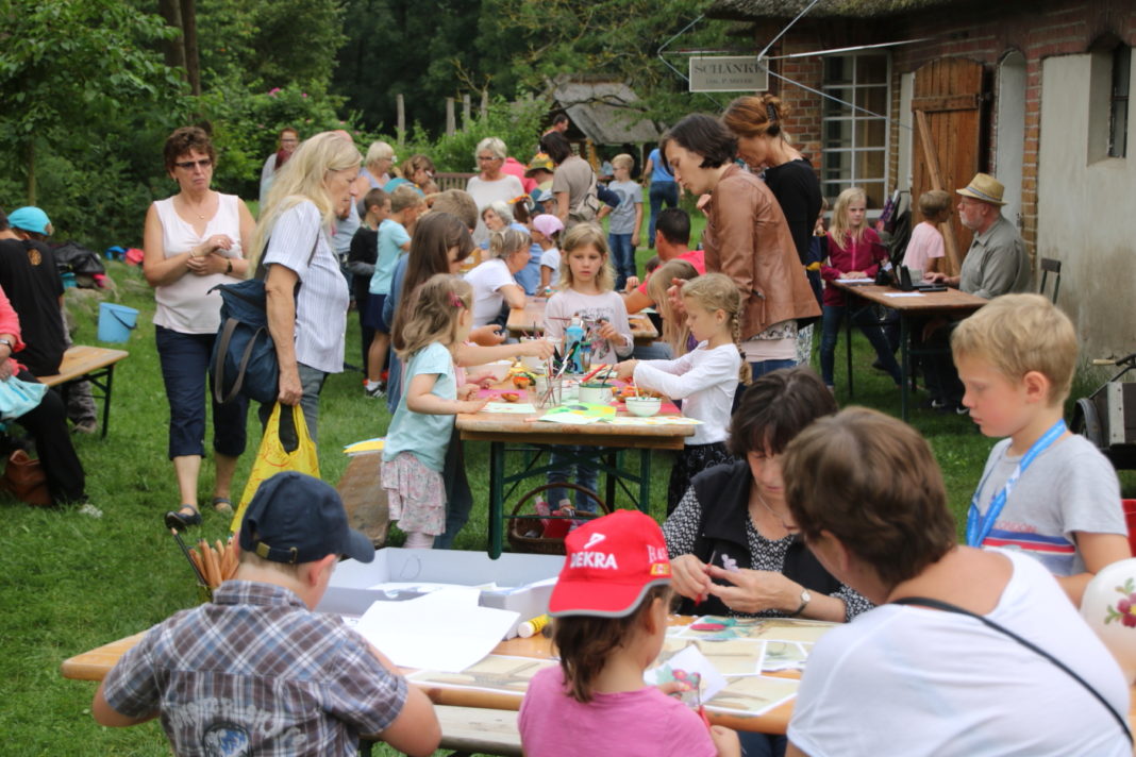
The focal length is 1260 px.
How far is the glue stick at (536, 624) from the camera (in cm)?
298.8
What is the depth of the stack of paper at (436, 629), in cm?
292.8
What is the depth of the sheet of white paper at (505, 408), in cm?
524.2
